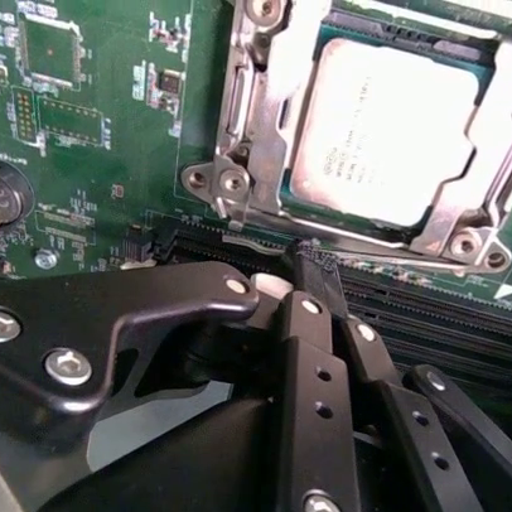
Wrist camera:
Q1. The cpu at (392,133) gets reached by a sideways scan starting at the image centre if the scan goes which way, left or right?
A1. right

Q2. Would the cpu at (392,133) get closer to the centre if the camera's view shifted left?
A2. no

